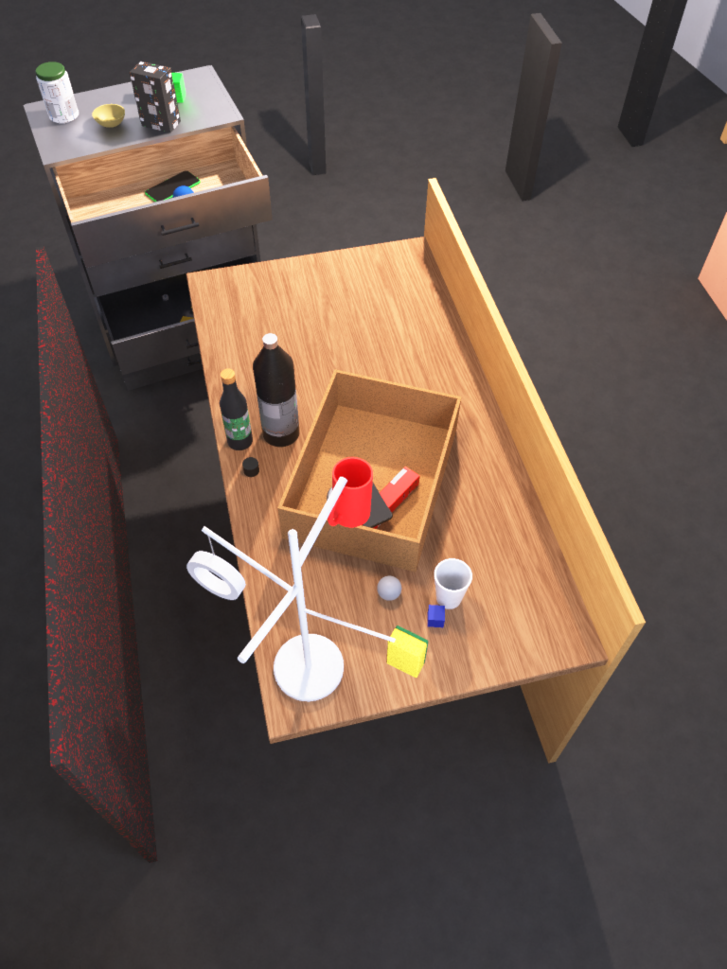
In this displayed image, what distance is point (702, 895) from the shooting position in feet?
6.638

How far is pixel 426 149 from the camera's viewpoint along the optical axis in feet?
12.312

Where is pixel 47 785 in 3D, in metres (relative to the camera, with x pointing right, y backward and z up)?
(-0.813, -2.162, -0.777)

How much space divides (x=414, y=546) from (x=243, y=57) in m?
3.435

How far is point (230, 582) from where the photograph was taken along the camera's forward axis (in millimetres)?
1433

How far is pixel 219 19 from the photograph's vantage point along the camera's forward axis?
14.428ft

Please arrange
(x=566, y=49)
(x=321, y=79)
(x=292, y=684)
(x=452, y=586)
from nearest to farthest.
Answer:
(x=292, y=684), (x=452, y=586), (x=321, y=79), (x=566, y=49)

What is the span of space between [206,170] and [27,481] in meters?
1.135

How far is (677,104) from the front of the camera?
3967 millimetres

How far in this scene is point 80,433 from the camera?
2.152m

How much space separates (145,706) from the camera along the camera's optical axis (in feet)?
7.491

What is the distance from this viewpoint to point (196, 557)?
4.752 feet

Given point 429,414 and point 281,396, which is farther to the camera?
point 429,414

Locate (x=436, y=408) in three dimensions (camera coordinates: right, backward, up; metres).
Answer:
(0.170, -1.941, 0.176)

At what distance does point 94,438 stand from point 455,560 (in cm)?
117.9

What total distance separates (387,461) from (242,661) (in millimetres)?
796

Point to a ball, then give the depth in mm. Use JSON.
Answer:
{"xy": [389, 588], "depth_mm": 1700}

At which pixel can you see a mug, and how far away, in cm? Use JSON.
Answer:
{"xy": [352, 499], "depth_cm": 139.0}

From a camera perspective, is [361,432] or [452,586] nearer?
[452,586]
